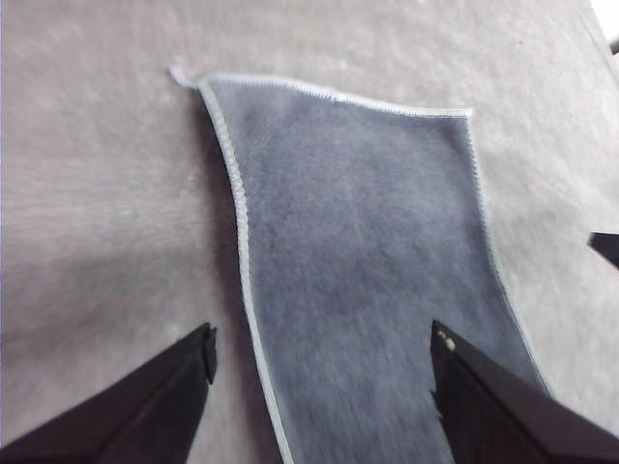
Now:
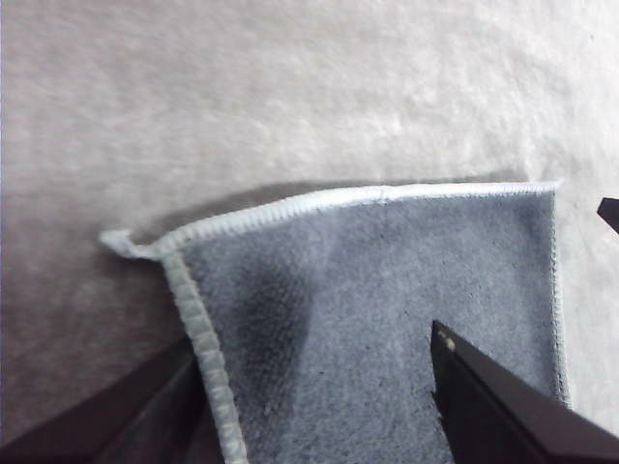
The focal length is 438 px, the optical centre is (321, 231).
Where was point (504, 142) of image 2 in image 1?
[433, 94]
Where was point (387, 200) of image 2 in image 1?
[336, 99]
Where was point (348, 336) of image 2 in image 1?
[311, 167]
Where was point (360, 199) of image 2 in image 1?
[316, 96]
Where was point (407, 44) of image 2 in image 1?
[350, 23]
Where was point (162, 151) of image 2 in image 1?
[200, 47]
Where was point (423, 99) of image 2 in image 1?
[363, 54]
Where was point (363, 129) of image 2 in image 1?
[318, 61]
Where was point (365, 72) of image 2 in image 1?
[319, 33]
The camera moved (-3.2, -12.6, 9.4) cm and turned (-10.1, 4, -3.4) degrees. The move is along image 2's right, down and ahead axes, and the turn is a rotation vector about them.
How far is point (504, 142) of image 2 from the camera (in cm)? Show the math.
Match in image 1: (433, 94)
Lens distortion: small
Corrected for the turn = (433, 94) rotated by (10.1, -4, 3.4) degrees = (419, 13)
Disparity in y = 13 - 142 = -129 px
Pixels from centre = 13 - 231 = -218 px
Depth = (focal length * move down - pixels from centre * move ahead) / disparity = (438 * (-12.6) - (-218) * 9.4) / (-129) = (-5518.8 - (-2049.2)) / (-129) = -3469.6 / (-129) = 26.9 cm
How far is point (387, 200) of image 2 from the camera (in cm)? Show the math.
Match in image 1: (336, 99)
Lens distortion: small
Corrected for the turn = (336, 99) rotated by (10.1, -4, 3.4) degrees = (316, 10)
Disparity in y = 10 - 200 = -190 px
Pixels from centre = 10 - 231 = -221 px
Depth = (focal length * move down - pixels from centre * move ahead) / disparity = (438 * (-12.6) - (-221) * 9.4) / (-190) = (-5518.8 - (-2077.4)) / (-190) = -3441.4 / (-190) = 18.1 cm
